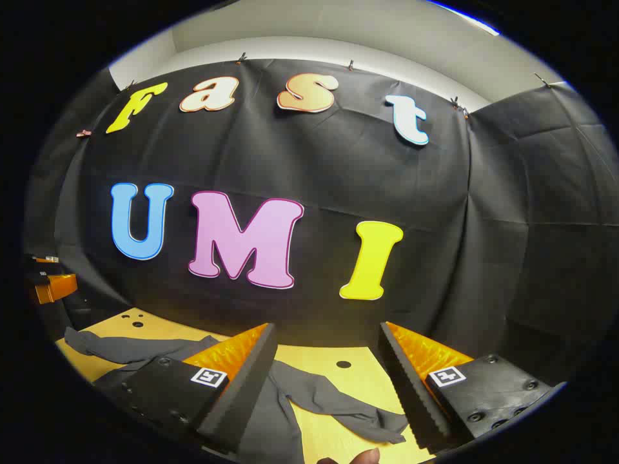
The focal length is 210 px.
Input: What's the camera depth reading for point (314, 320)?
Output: 26.9 inches
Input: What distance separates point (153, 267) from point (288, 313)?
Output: 21.3 inches
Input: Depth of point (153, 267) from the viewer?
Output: 23.2 inches
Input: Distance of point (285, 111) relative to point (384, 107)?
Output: 15.4 inches
